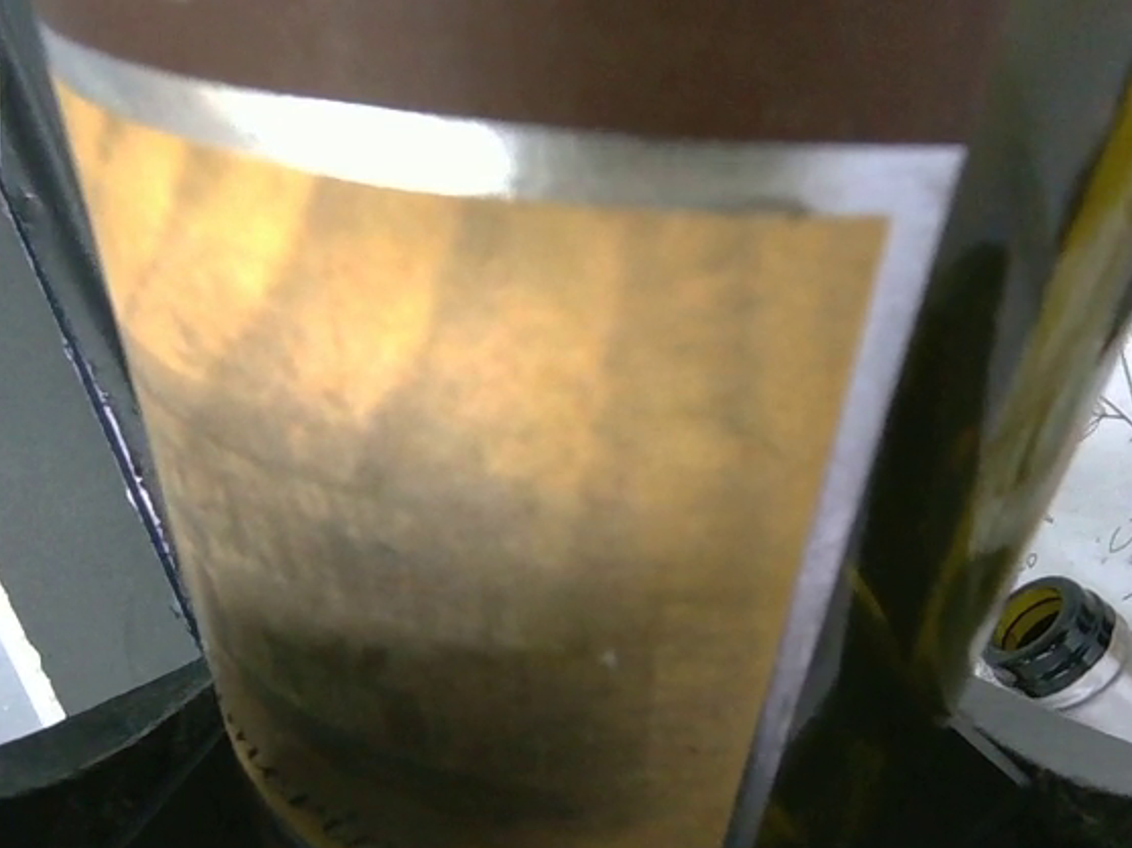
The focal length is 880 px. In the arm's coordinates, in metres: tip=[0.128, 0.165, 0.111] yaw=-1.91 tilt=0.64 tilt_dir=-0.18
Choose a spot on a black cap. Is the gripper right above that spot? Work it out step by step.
Black cap: pixel (1049, 639)
Going straight down, the gripper lands at: (615, 475)
Gap right in the picture ≈ 0.100 m
Gap up in the picture ≈ -0.024 m
Picture right, in the arm's axes = (cos(yaw), sin(yaw)) = (cos(-1.91), sin(-1.91)) = (-0.333, -0.943)
Picture up, in the arm's axes = (-sin(yaw), cos(yaw)) = (0.943, -0.333)
Move = gap right × picture right + gap up × picture up = 0.100 × (-0.333, -0.943) + (-0.024) × (0.943, -0.333) = (-0.056, -0.086) m
Target = tip + move = (0.128, 0.165) + (-0.056, -0.086) = (0.072, 0.079) m
Length of the move = √((-0.056)² + (-0.086)²) = 0.103 m
Lined up (within 0.02 m)? 0.103 ≥ 0.02, so no
